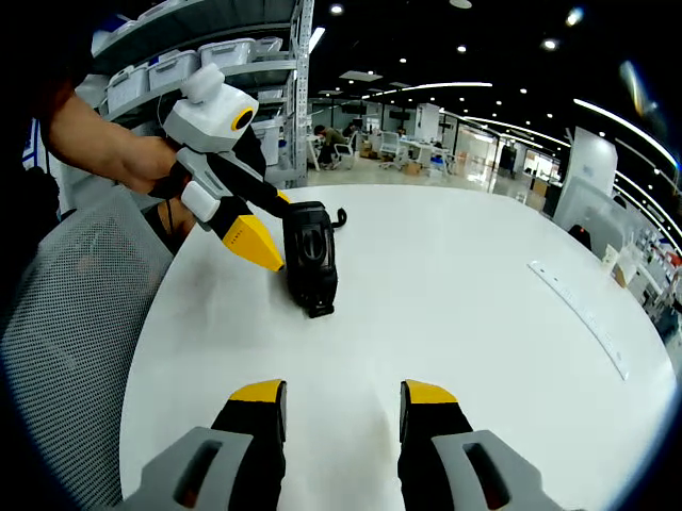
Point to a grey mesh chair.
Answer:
[64, 320]

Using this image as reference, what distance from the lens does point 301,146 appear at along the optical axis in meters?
0.845

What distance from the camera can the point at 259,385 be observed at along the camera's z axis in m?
0.091

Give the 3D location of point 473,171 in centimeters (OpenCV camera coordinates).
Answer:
(297.0, -228.4, 418.0)

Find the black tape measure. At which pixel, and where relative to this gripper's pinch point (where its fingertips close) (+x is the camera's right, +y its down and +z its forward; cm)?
(311, 257), offset (-3.1, -7.4, 6.5)

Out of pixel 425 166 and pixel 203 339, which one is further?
pixel 425 166

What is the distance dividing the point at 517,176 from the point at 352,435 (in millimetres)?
6199

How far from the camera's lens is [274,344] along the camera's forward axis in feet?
0.576

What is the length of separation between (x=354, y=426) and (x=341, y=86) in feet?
19.719

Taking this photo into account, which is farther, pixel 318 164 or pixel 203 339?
pixel 318 164

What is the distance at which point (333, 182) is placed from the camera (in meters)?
2.968

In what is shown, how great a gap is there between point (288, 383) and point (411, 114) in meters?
6.231

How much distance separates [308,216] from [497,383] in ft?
0.733

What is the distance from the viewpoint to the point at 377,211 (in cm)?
42.2

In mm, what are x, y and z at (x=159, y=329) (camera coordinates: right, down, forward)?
(-188, 59, 168)

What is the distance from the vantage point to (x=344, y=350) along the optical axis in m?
0.176

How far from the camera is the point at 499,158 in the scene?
4.098 meters

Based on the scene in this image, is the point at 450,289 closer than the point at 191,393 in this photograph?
No

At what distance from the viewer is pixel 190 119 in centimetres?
11.6

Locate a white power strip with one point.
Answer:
(581, 313)
